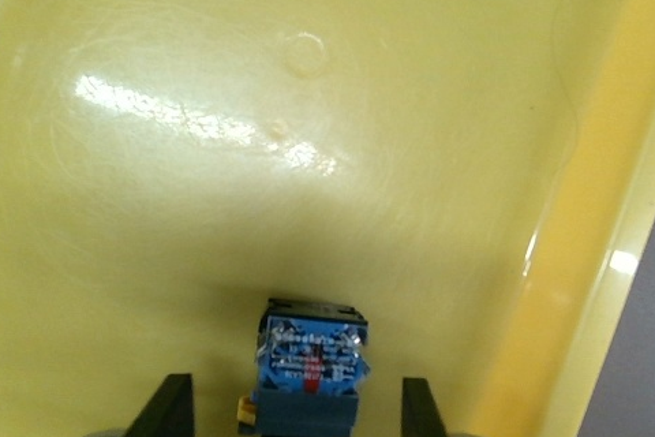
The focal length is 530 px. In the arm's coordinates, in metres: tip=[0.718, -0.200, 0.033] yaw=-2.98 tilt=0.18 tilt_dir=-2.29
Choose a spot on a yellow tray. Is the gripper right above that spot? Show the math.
Yellow tray: pixel (187, 103)
Going straight down, the gripper lands at: (299, 400)
Error right in the image ≈ -0.037 m
Error up in the image ≈ 0.099 m
Image right, in the arm's axes = (cos(yaw), sin(yaw)) = (cos(-2.98), sin(-2.98)) = (-0.987, -0.161)
Image up, in the arm's axes = (-sin(yaw), cos(yaw)) = (0.161, -0.987)
Move = error right × image right + error up × image up = -0.037 × (-0.987, -0.161) + 0.099 × (0.161, -0.987) = (0.052, -0.092) m
New position = tip + move = (0.718, -0.200) + (0.052, -0.092) = (0.770, -0.292) m
Distance to move = √(0.052² + (-0.092)²) = 0.106 m
Lined up (within 0.02 m)? 0.106 ≥ 0.02, so no
